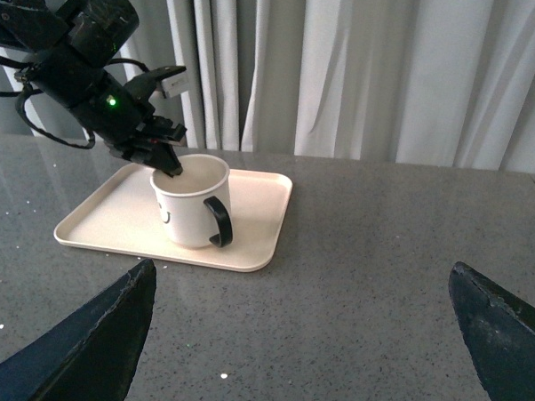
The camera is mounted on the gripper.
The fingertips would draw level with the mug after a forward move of twenty-six centimetres.
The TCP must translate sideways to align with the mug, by ten centimetres left.
